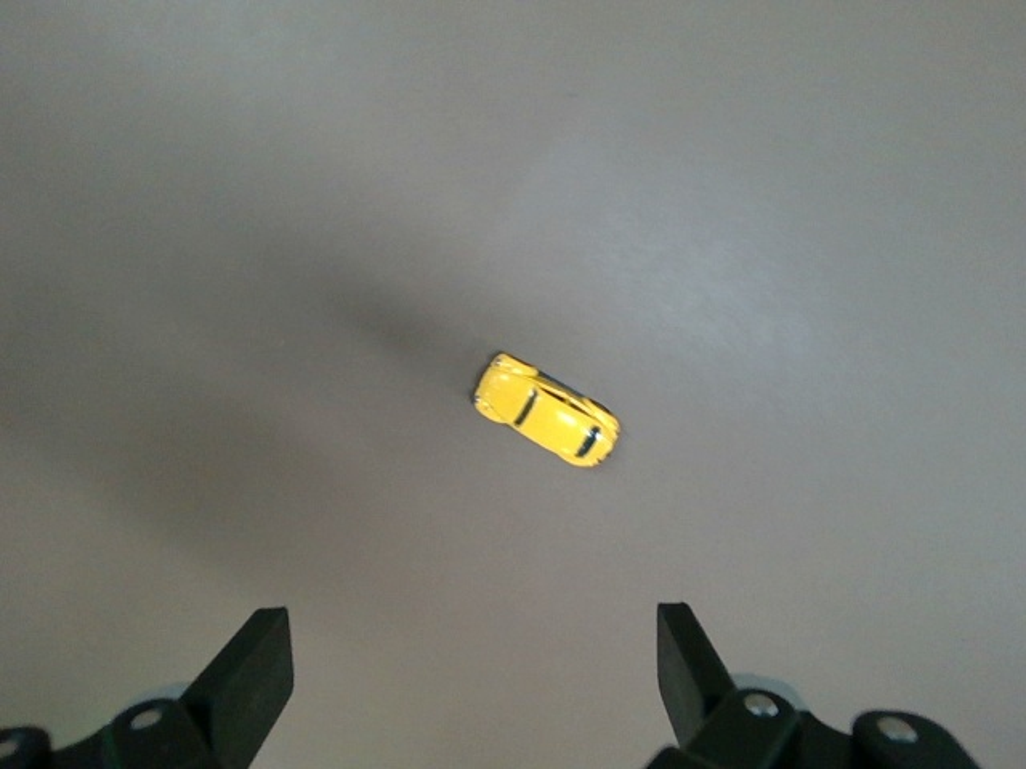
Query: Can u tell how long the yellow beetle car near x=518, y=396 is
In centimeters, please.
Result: 10.3 centimeters
